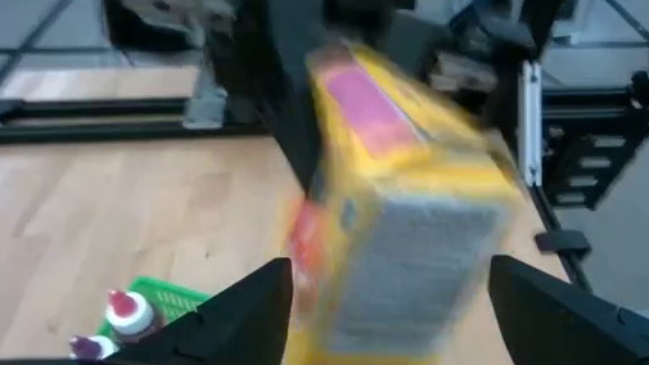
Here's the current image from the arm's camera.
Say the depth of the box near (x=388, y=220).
86mm
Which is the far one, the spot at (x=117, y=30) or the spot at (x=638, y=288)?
the spot at (x=638, y=288)
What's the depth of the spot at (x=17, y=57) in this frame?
2328mm
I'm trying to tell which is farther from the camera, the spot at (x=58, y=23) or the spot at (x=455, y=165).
the spot at (x=58, y=23)
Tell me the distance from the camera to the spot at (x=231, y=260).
444mm
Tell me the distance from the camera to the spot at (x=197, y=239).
463mm
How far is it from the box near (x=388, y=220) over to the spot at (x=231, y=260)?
382mm
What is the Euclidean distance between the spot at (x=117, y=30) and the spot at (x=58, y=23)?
2956mm
